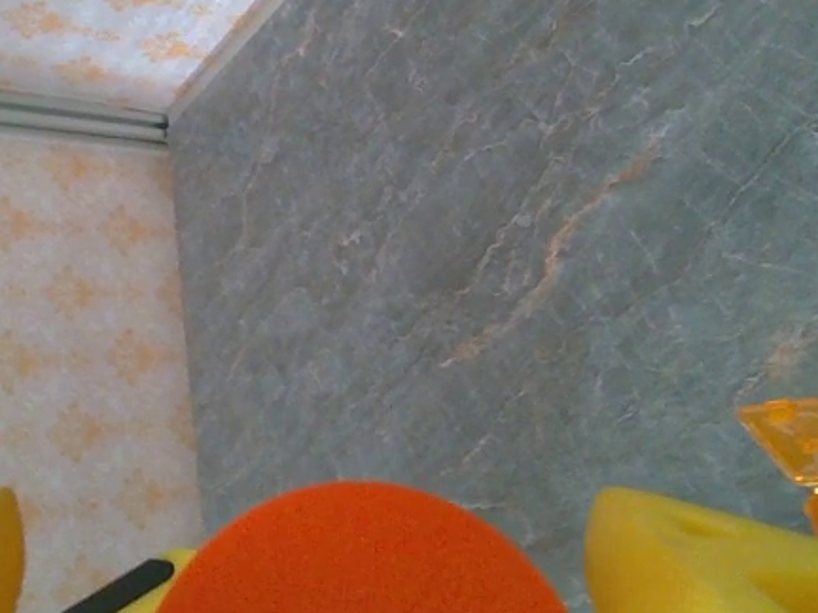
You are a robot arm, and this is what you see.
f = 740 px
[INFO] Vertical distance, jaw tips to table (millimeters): 251
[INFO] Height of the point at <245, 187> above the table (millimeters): 0
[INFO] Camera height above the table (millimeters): 303
